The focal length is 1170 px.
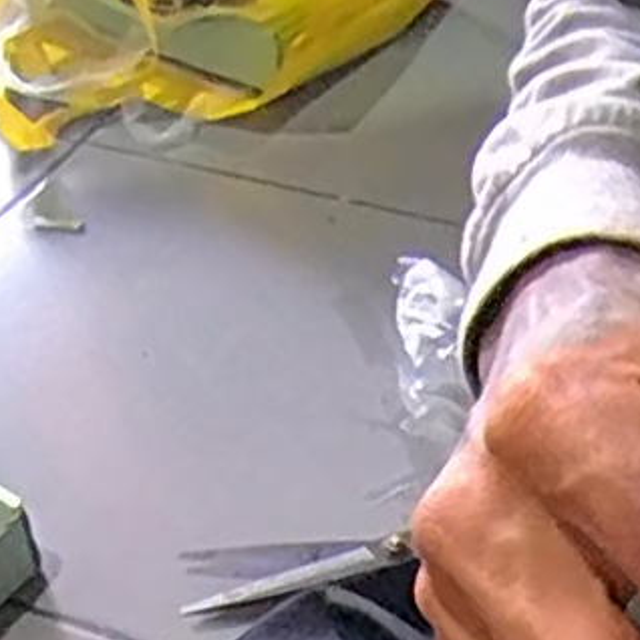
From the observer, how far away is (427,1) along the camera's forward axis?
1.04 m

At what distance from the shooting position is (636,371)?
0.19m

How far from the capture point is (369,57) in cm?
98.5

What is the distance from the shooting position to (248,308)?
84.4 cm

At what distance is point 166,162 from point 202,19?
0.13m

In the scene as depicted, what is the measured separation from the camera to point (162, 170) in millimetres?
894

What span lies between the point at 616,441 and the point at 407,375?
1.879 ft

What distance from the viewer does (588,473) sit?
0.18 metres

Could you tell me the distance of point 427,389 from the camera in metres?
0.73

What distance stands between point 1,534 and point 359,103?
0.52 metres

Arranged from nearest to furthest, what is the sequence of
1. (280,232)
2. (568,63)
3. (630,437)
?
1. (630,437)
2. (568,63)
3. (280,232)

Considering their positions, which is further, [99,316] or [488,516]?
[99,316]

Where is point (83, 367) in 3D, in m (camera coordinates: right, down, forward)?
(-0.156, 0.031, 0.789)

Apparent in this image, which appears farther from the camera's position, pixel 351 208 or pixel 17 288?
pixel 351 208

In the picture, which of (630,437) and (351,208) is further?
(351,208)

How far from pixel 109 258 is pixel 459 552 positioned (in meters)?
0.66

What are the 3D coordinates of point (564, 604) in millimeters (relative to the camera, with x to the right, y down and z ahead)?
(39, 45, 185)

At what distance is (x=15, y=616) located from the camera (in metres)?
0.61

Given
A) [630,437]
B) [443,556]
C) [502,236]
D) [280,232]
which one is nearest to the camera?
[630,437]

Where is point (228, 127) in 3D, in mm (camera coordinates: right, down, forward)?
(-72, -152, 933)

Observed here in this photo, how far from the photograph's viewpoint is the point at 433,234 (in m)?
0.93

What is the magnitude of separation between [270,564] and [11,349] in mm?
275

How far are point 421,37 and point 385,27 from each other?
0.194 feet
